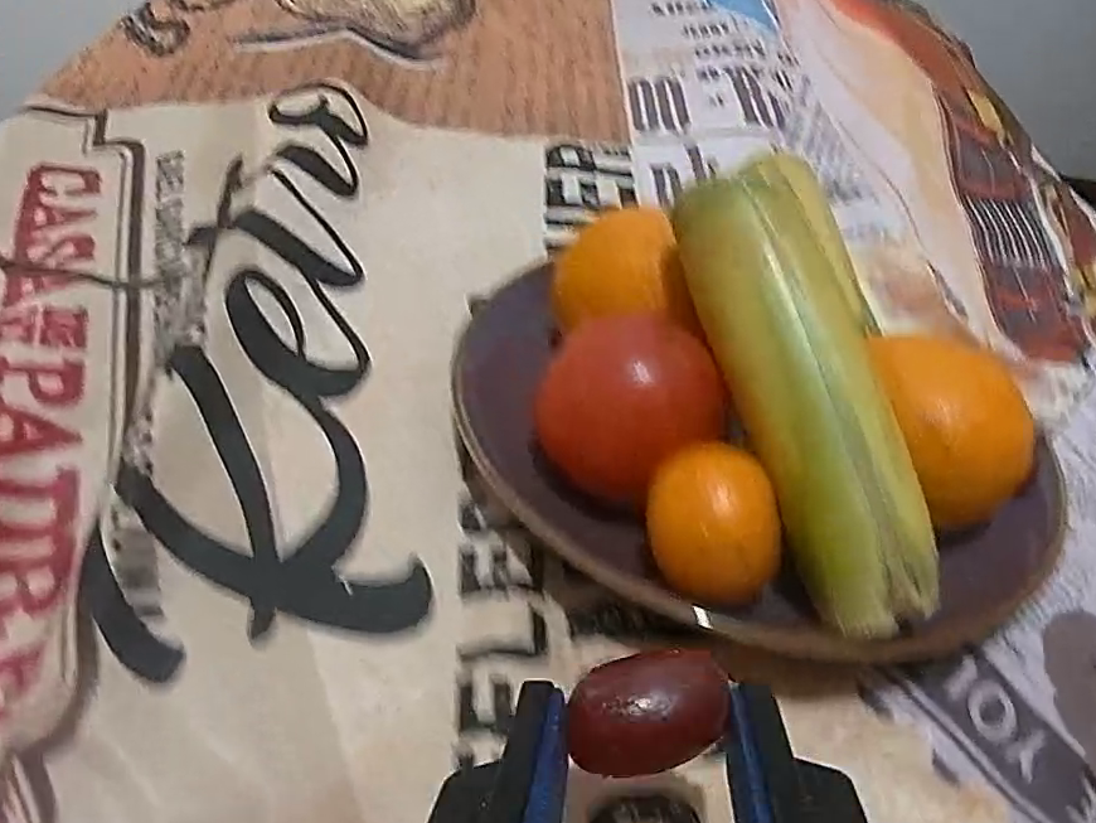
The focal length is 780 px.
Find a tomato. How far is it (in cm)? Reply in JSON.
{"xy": [633, 386], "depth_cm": 17.5}
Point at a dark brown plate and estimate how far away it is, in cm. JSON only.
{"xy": [997, 562], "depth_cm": 20.6}
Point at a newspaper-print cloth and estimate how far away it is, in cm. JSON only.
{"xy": [100, 567], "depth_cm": 15.6}
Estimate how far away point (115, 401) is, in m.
0.206
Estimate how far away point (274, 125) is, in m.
0.284
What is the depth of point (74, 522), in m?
0.180
